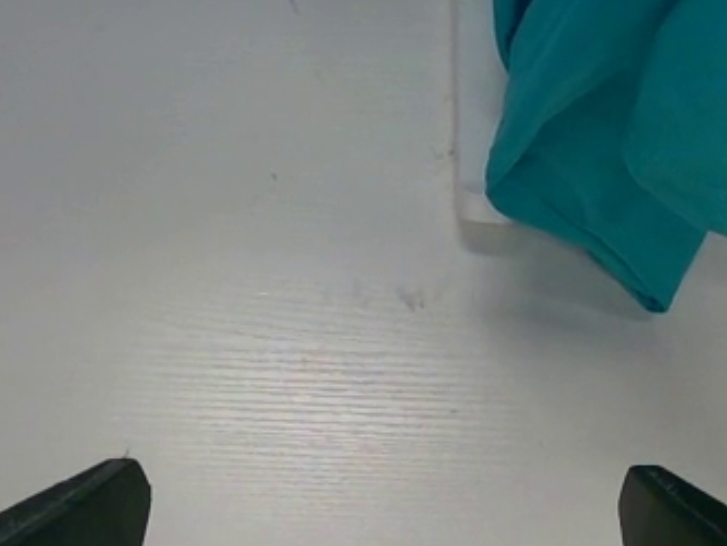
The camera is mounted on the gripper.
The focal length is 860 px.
> Give me the depth of the point at (112, 29). Use centimeters. A rough figure will do. Answer in a sentence.
I'd say 51 cm.
> Give me the depth of the point at (311, 317). Use centimeters. A rough figure will do. Answer in a sentence.
I'd say 43 cm.
> Give me the depth of the point at (503, 361). Use centimeters. A rough figure will do. Answer in a sentence.
I'd say 41 cm.
> Give me the depth of the point at (645, 418). Use centimeters. A rough figure will do. Answer in a sentence.
I'd say 40 cm.
